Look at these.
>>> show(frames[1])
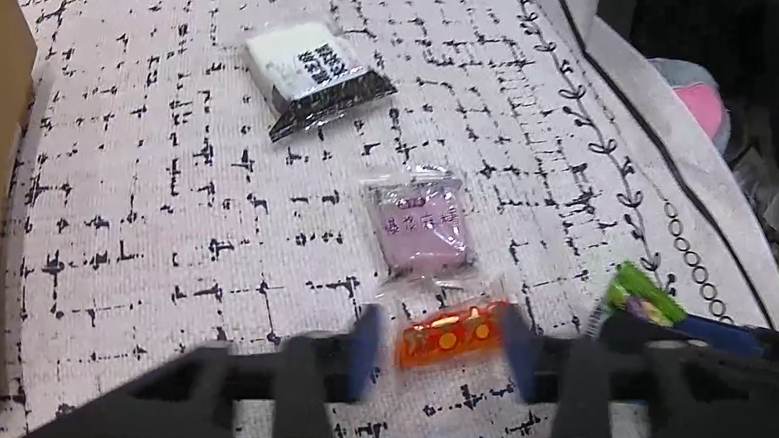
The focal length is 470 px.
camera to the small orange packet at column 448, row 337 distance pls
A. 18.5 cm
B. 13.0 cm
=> A. 18.5 cm
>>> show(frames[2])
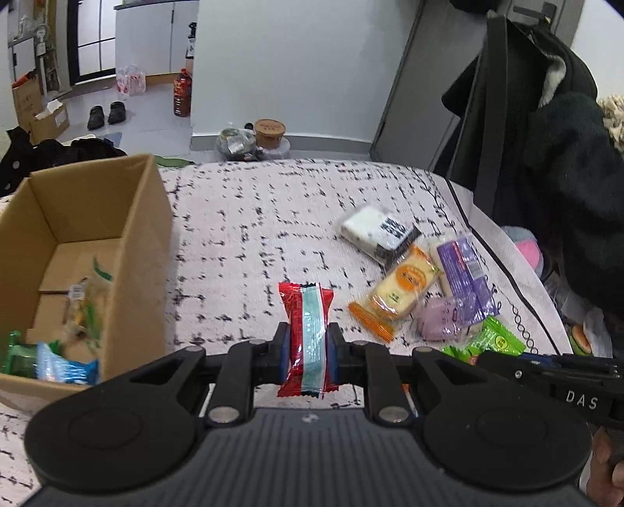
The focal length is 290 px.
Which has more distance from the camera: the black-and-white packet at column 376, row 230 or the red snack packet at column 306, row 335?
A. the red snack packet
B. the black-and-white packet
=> B. the black-and-white packet
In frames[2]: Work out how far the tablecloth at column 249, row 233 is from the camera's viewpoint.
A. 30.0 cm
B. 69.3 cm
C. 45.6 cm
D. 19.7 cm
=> A. 30.0 cm
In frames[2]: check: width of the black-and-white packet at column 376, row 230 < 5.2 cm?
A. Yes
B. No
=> B. No
